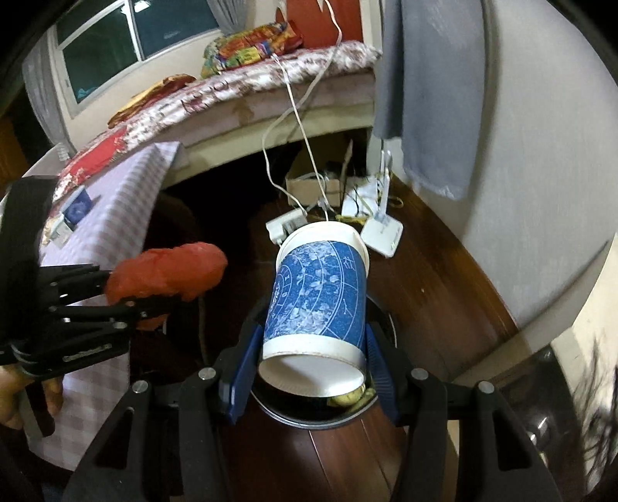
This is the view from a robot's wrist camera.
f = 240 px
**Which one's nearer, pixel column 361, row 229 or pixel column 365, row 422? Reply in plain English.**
Pixel column 365, row 422.

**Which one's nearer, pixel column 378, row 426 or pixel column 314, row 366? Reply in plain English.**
Pixel column 314, row 366.

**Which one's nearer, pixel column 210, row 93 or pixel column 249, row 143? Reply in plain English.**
Pixel column 210, row 93.

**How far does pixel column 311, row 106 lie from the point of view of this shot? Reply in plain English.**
Roughly 0.60 m.

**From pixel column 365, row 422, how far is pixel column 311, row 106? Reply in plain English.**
Just about 0.85 m.

